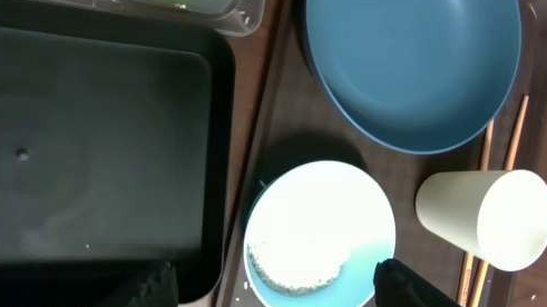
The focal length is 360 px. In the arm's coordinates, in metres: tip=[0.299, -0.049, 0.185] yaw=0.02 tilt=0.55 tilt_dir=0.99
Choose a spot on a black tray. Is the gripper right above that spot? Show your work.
Black tray: at (11, 51)
Spot straight below the gripper: (189, 191)
Gap right in the image ≈ -0.117 m
Gap up in the image ≈ 0.096 m
Image right, in the arm's axes = (cos(yaw), sin(yaw)) = (cos(0.02), sin(0.02)) = (1.000, 0.020)
Image up, in the arm's axes = (-sin(yaw), cos(yaw)) = (-0.020, 1.000)
Move = gap right * image right + gap up * image up = -0.117 * (1.000, 0.020) + 0.096 * (-0.020, 1.000) = (-0.119, 0.094) m
Goal = tip + move = (0.299, -0.049) + (-0.119, 0.094) = (0.180, 0.045) m
Distance to move = sqrt((-0.119)^2 + 0.094^2) = 0.152 m
Lined up (within 0.02 m)? 0.152 >= 0.02, so no
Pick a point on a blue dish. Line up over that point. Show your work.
Blue dish: at (412, 12)
Spot straight below the gripper: (189, 191)
Gap right in the image ≈ 0.198 m
Gap up in the image ≈ 0.159 m
Image right, in the arm's axes = (cos(yaw), sin(yaw)) = (cos(0.02), sin(0.02)) = (1.000, 0.020)
Image up, in the arm's axes = (-sin(yaw), cos(yaw)) = (-0.020, 1.000)
Move = gap right * image right + gap up * image up = 0.198 * (1.000, 0.020) + 0.159 * (-0.020, 1.000) = (0.195, 0.163) m
Goal = tip + move = (0.299, -0.049) + (0.195, 0.163) = (0.494, 0.114) m
Distance to move = sqrt(0.195^2 + 0.163^2) = 0.254 m
Lined up to begin with (within 0.02 m)? 0.254 >= 0.02, so no
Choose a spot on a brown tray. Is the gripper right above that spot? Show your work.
Brown tray: at (304, 132)
Spot straight below the gripper: (189, 191)
Gap right in the image ≈ 0.094 m
Gap up in the image ≈ 0.047 m
Image right, in the arm's axes = (cos(yaw), sin(yaw)) = (cos(0.02), sin(0.02)) = (1.000, 0.020)
Image up, in the arm's axes = (-sin(yaw), cos(yaw)) = (-0.020, 1.000)
Move = gap right * image right + gap up * image up = 0.094 * (1.000, 0.020) + 0.047 * (-0.020, 1.000) = (0.093, 0.049) m
Goal = tip + move = (0.299, -0.049) + (0.093, 0.049) = (0.392, 0.000) m
Distance to move = sqrt(0.093^2 + 0.049^2) = 0.105 m
Lined up (within 0.02 m)? 0.105 >= 0.02, so no
